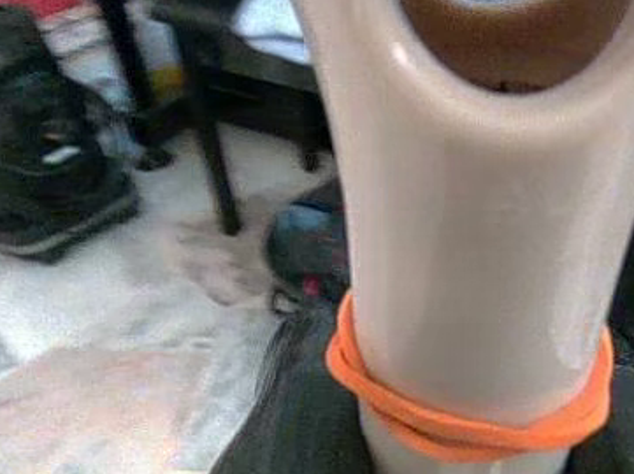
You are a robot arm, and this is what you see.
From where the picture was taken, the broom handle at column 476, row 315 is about 5 centimetres away.
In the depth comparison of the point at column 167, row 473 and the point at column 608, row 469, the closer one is the point at column 608, row 469.
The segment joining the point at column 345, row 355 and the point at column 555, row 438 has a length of 2 centimetres.
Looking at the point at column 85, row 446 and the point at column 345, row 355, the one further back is the point at column 85, row 446.
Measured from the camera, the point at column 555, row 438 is 6 centimetres away.
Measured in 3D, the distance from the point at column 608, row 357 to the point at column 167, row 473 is 103 centimetres.
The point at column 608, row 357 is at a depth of 6 centimetres.
